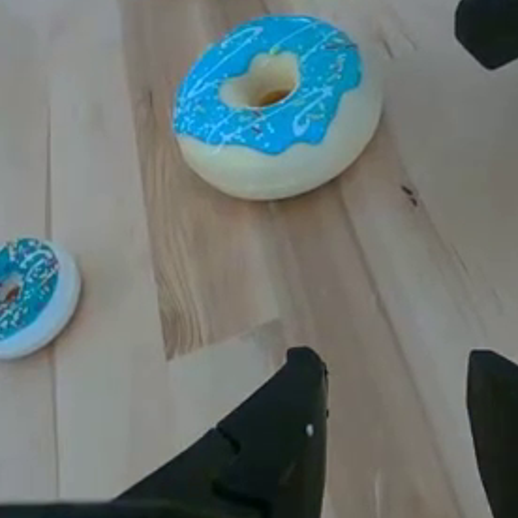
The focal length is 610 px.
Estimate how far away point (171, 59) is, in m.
0.300
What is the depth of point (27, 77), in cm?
32.4
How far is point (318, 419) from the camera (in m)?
0.087
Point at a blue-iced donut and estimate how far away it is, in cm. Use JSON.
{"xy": [19, 289], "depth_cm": 22.7}
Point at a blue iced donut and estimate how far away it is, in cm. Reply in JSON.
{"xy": [259, 113], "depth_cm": 22.1}
